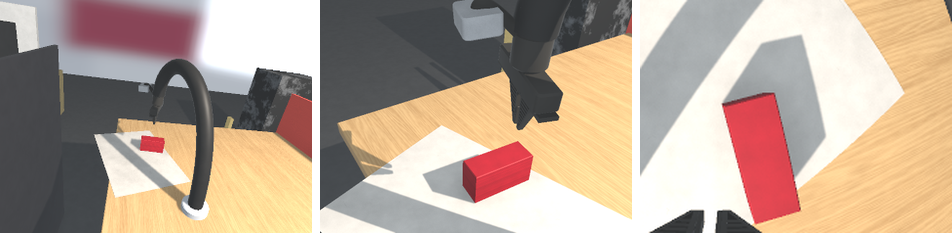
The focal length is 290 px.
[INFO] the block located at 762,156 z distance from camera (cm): 23.4
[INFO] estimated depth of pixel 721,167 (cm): 28.3
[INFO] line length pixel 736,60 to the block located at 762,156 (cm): 10.6
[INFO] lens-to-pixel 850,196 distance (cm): 33.0
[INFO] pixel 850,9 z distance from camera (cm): 31.1
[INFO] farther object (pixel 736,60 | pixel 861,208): pixel 861,208
